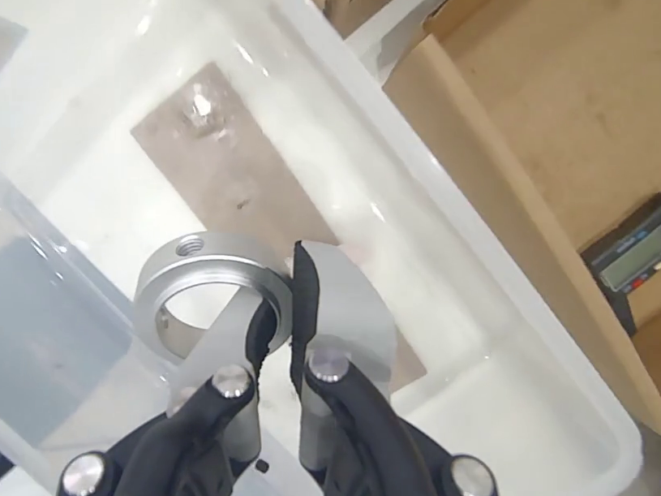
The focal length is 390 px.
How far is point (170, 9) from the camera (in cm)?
19.2
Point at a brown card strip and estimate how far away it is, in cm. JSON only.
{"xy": [202, 136], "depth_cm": 20.7}
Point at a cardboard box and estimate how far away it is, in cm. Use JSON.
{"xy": [637, 29], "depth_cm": 18.0}
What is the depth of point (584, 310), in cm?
16.0
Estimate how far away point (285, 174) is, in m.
0.21
